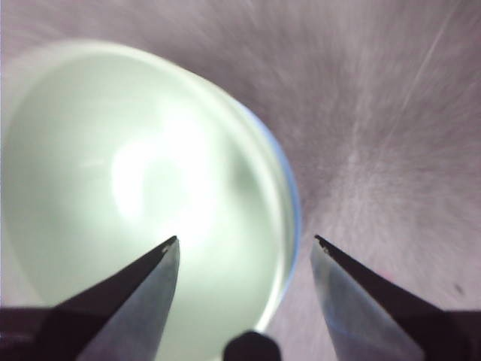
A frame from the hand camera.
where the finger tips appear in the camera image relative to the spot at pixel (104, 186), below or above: below
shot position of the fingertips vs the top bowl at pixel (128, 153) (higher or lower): lower
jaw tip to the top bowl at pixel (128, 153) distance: 4 inches
